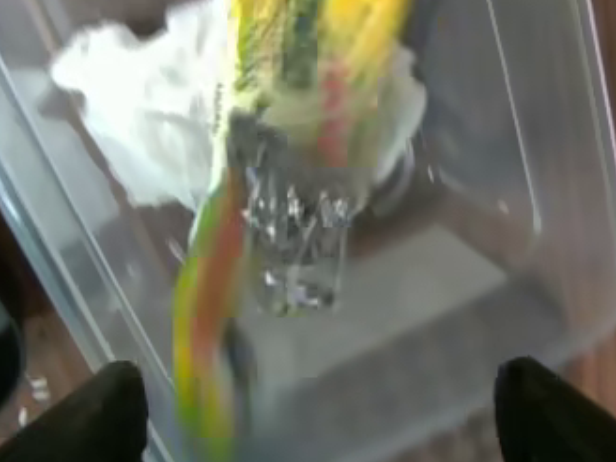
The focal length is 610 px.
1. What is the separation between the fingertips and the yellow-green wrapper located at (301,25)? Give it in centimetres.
10.5
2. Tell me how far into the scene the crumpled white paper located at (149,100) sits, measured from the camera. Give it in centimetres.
19.6
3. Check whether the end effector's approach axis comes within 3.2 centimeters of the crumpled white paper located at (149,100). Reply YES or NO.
NO
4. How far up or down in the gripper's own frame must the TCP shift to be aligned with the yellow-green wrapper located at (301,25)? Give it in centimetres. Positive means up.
3.5
